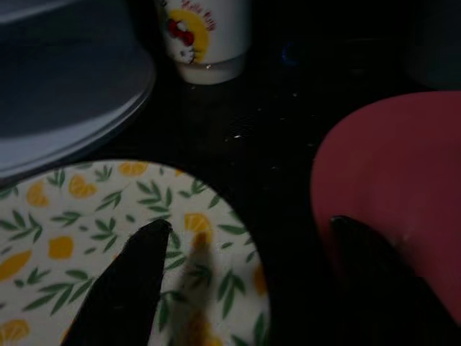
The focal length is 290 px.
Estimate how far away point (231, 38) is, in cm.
25.0
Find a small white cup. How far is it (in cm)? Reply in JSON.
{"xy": [207, 32], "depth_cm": 24.0}
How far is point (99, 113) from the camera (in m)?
0.22
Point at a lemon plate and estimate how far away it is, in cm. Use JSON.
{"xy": [69, 219], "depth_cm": 16.9}
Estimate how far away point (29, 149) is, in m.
0.19
